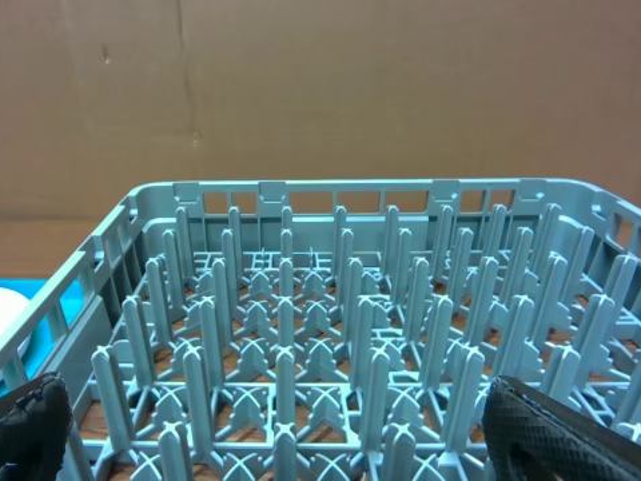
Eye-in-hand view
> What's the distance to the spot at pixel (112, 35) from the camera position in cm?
50.8 cm.
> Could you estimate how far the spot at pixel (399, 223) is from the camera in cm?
49.2 cm.
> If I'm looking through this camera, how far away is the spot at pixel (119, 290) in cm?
38.6 cm.
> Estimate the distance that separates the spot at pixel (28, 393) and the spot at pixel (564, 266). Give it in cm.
40.7 cm.
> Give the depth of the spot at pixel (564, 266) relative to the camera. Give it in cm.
38.9 cm.
